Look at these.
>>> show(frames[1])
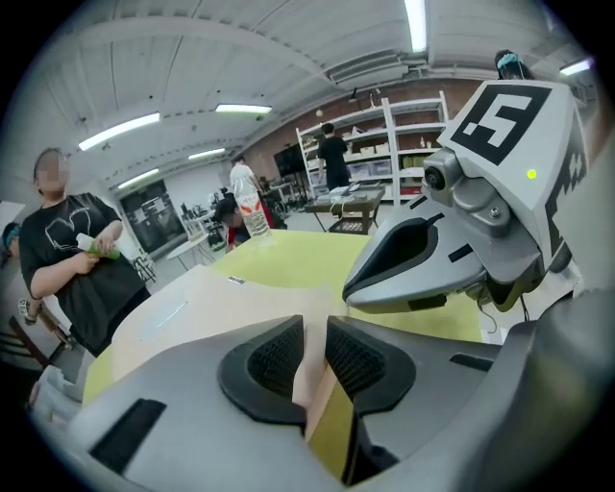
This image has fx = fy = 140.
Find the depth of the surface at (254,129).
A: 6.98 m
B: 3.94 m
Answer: B
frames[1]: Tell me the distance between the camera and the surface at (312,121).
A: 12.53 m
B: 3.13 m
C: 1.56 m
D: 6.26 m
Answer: B
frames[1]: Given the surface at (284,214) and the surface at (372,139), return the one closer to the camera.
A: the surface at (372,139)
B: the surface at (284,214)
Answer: A
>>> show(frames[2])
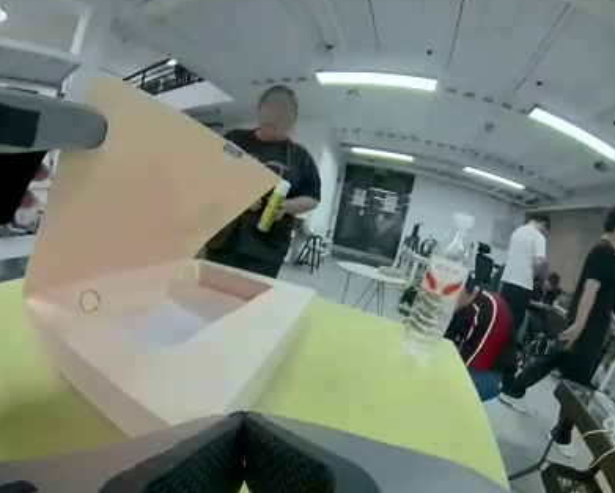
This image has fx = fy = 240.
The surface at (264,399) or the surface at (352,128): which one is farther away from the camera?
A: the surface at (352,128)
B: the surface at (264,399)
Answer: A
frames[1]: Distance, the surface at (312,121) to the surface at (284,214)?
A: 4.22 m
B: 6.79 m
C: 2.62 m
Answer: C
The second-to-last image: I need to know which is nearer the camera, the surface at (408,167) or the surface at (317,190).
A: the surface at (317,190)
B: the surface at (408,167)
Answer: B
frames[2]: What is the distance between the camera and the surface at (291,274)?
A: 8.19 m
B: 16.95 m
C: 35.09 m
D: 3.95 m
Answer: D
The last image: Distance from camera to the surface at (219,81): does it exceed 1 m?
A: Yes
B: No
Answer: A
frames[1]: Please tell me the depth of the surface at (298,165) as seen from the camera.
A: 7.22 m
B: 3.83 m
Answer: B
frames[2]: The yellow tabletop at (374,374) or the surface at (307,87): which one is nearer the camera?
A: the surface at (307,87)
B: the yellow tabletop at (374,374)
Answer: B
